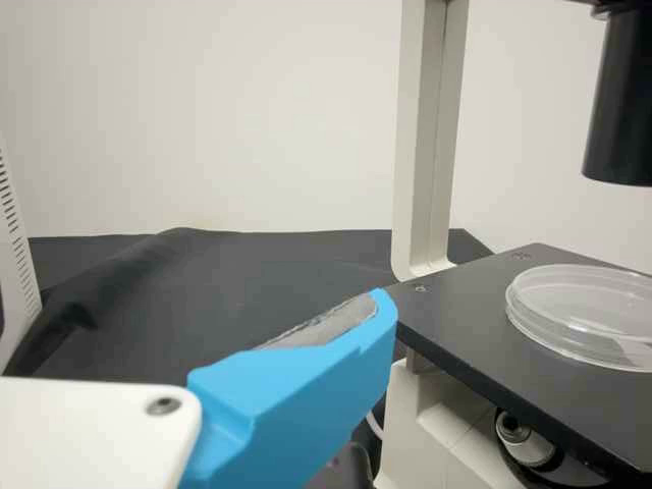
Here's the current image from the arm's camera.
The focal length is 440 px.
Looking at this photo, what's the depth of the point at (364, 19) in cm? 88.3
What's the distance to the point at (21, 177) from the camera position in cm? 100.7
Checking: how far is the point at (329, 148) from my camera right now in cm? 96.5
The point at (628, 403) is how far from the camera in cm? 17.9
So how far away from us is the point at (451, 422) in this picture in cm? 29.3
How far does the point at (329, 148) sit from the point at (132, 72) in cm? 43.5
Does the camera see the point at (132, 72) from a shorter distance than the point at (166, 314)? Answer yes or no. No.
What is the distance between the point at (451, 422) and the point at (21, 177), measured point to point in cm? 107.9
